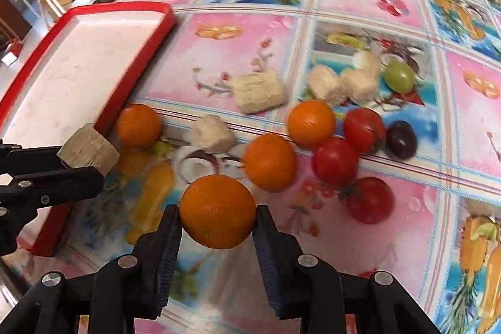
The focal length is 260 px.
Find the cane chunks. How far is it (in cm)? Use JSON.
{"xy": [257, 94], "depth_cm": 18.4}
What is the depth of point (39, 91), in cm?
29.3
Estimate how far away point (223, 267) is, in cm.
15.8
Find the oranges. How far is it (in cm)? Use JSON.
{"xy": [311, 124], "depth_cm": 15.5}
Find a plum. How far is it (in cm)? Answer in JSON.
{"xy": [401, 140], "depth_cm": 13.9}
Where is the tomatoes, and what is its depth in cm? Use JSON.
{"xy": [335, 160], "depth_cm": 14.3}
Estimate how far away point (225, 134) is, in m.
0.181
